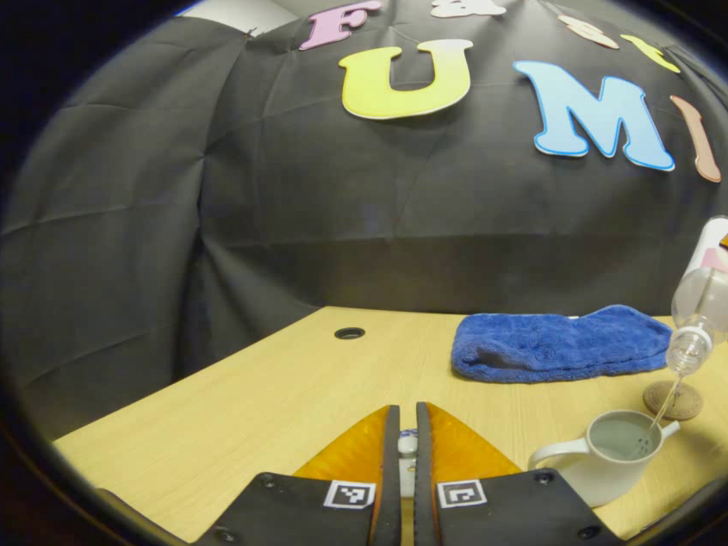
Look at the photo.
line length the small white lid at (407, 448) to the folded blue towel at (560, 344)	12.7 inches
the folded blue towel at (560, 344) distance from viewpoint	11.5 inches
point-to-point distance the spot at pixel (264, 217)–the table at (267, 400)	21.1 inches
nearer the camera, the spot at pixel (397, 369) or the small white lid at (407, 448)	the small white lid at (407, 448)
more distant: the table at (267, 400) or the spot at pixel (500, 469)	the table at (267, 400)
the spot at pixel (240, 134) minus the spot at pixel (396, 362) depth	10.6 inches
range delta the spot at pixel (455, 119) minus the spot at pixel (309, 384)	6.8 inches
